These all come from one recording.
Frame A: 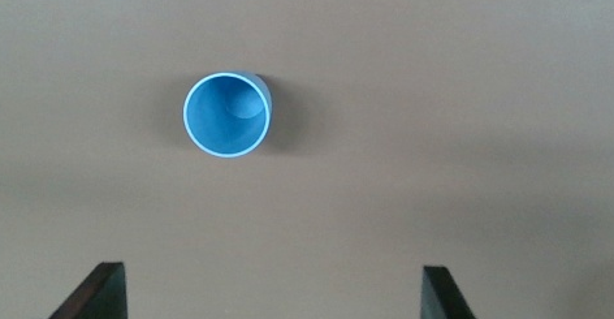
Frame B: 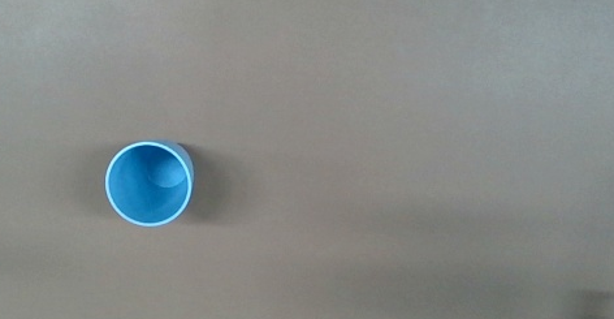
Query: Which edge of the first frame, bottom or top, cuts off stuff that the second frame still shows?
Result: top
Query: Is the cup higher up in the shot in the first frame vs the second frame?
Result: yes
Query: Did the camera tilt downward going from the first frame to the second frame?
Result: no
